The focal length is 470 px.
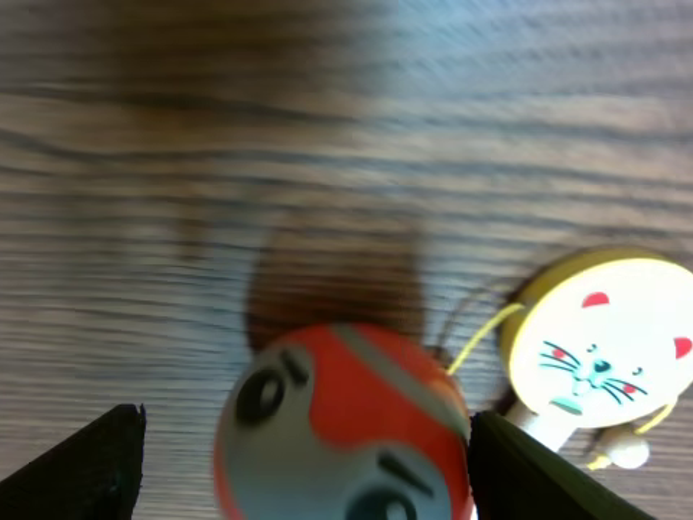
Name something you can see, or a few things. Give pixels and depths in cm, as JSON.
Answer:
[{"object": "ball", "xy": [342, 426], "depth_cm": 8.5}]

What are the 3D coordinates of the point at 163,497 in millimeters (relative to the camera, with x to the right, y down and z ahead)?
(-63, 82, 156)

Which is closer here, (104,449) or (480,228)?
(104,449)

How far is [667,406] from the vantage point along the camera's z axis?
0.135 metres

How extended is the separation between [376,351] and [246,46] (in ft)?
0.222

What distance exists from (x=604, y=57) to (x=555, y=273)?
0.048 meters

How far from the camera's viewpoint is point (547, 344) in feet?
0.390

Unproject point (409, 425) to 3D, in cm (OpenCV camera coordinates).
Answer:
(1.1, 3.0, 8.7)

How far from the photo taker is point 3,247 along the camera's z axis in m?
0.109

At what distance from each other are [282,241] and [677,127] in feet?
0.294

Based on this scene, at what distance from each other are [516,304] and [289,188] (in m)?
0.062

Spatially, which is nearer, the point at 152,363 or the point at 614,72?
the point at 614,72

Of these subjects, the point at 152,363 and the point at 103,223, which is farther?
the point at 152,363

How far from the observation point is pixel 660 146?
0.106 metres

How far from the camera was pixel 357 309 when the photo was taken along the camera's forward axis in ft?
0.403

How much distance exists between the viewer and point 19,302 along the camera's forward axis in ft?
0.384

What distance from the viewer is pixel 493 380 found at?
137mm

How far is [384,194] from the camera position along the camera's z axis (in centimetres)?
10.8
